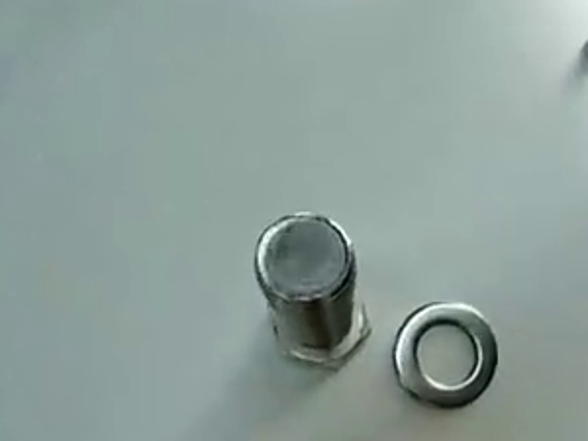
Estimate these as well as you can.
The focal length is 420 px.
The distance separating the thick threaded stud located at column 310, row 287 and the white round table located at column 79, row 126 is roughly 17.8 cm.
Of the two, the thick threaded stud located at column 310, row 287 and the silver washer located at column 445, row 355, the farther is the silver washer.
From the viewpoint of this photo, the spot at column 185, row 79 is 19.5 cm away.
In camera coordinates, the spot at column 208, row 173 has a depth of 16.8 cm.
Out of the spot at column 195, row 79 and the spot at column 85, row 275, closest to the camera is the spot at column 85, row 275.
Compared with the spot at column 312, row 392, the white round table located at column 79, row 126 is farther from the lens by 6.6 cm.
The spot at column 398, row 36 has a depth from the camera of 19.4 cm.
